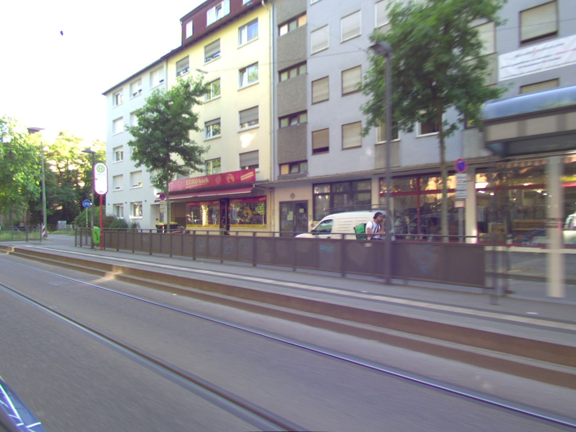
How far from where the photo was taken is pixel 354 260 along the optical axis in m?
7.63

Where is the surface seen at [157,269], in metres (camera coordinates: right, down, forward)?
(-3.22, 1.28, 8.92)

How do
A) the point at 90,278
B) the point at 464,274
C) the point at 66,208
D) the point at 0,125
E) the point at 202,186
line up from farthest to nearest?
the point at 66,208
the point at 0,125
the point at 202,186
the point at 90,278
the point at 464,274

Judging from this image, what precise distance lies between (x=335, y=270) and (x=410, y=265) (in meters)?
1.75

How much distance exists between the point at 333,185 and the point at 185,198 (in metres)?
11.8

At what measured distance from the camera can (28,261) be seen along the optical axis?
46.8 ft

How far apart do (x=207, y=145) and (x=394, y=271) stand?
2193cm

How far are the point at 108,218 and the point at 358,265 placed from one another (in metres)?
32.8

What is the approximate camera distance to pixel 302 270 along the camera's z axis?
9131mm

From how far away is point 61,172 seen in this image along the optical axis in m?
61.8

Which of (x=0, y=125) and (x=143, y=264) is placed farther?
(x=0, y=125)

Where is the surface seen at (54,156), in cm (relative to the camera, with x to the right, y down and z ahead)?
(-3505, -866, 5404)

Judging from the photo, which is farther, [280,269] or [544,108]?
[280,269]

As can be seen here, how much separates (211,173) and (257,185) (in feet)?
30.7

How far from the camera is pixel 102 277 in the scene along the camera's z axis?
31.6ft

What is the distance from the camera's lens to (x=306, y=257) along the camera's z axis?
8.49m

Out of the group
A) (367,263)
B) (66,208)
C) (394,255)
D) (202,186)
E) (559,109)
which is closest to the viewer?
(559,109)

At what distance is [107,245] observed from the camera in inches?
632

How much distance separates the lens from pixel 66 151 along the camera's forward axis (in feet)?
176

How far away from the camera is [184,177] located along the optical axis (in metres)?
28.7

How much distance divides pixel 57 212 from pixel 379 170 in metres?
57.7

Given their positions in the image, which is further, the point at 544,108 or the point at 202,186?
the point at 202,186

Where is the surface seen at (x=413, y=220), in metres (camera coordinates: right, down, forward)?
(6.19, 0.21, 17.74)
